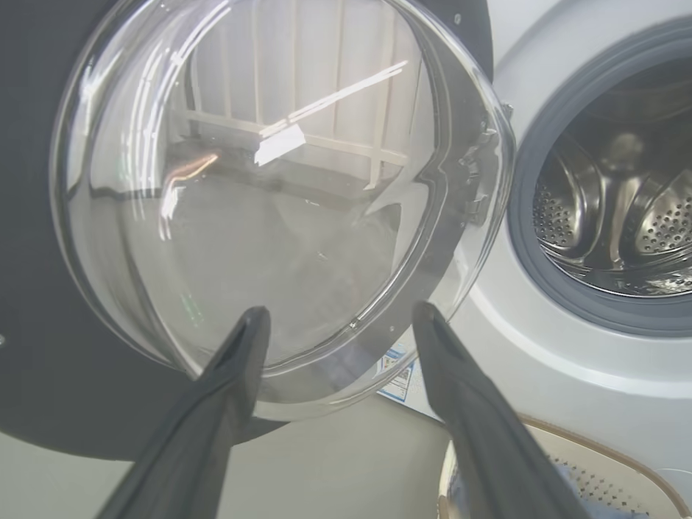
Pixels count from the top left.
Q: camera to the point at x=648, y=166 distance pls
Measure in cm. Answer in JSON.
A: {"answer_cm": 57.7}
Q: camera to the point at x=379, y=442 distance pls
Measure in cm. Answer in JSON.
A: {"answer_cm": 58.1}
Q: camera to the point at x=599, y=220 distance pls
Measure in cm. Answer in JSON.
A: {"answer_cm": 64.4}
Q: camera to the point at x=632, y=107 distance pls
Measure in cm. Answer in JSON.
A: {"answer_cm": 54.3}
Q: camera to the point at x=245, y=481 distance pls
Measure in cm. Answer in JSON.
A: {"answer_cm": 50.9}
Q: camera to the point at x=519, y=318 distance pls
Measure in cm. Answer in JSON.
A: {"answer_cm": 47.9}
